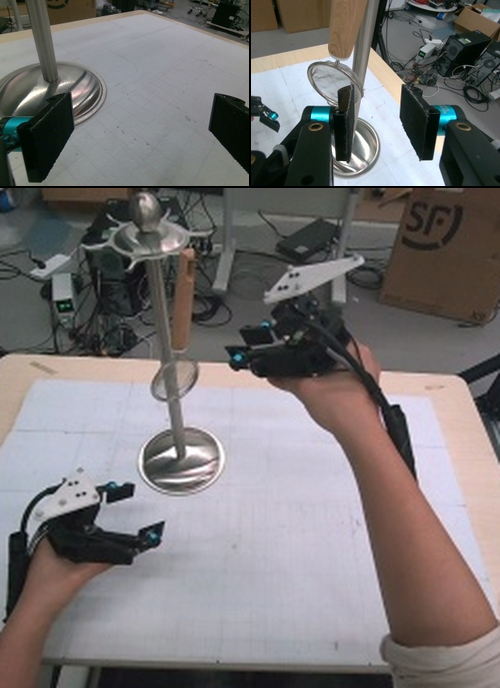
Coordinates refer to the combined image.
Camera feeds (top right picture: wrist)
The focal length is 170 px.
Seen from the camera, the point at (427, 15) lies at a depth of 269.3 centimetres.
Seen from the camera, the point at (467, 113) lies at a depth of 146.0 centimetres.
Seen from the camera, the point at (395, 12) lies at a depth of 253.6 centimetres.
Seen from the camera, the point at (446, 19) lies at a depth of 270.8 centimetres.
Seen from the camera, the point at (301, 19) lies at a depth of 167.0 centimetres.
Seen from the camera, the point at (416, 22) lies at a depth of 243.7 centimetres.
